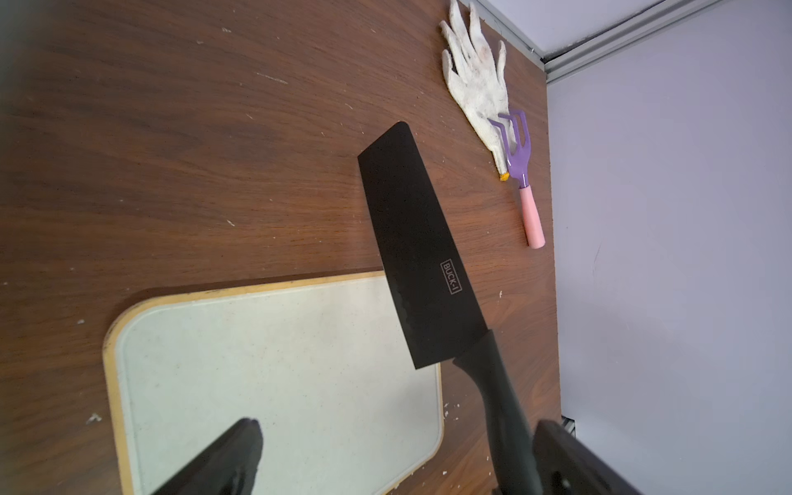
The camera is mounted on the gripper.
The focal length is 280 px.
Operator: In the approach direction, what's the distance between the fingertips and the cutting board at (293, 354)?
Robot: 9.6 centimeters
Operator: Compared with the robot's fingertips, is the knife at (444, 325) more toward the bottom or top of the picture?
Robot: Top
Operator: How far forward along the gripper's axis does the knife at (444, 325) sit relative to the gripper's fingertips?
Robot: 9.4 centimeters
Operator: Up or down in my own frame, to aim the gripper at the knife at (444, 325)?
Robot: Down
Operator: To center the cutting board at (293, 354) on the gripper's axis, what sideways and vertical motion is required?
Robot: Left 7.8 centimeters / down 6.2 centimeters
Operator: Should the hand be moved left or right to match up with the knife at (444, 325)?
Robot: Right
